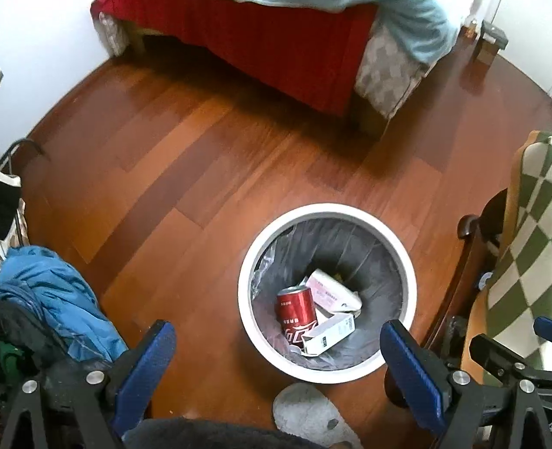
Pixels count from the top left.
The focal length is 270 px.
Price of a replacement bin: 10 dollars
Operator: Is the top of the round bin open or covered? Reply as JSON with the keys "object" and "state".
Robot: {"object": "round bin", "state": "open"}
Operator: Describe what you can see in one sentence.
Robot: A round white bin with a dark liner stands on a reddish-brown wood floor, holding a red can and a couple of small boxes, with a red cloth hanging beyond it and blue fabric off to the left.
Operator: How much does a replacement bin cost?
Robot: A replacement bin costs 10 dollars.
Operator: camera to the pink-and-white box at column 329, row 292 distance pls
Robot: 0.491 metres.
